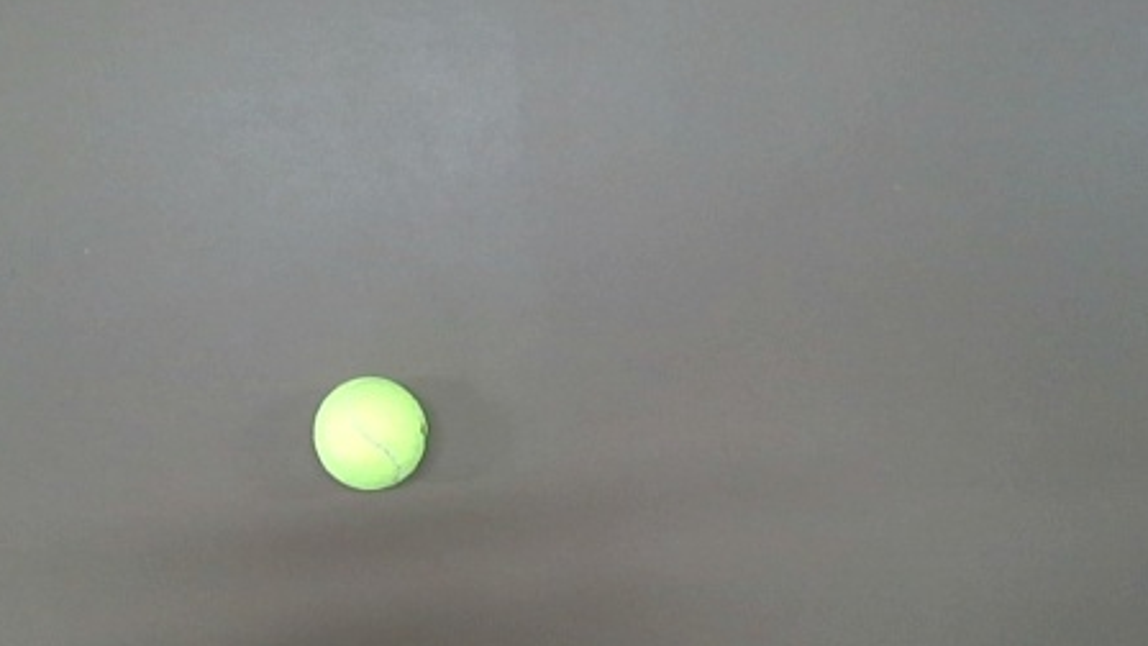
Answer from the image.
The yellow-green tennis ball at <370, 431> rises 51 mm from the floor.
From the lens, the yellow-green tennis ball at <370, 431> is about 555 mm away.
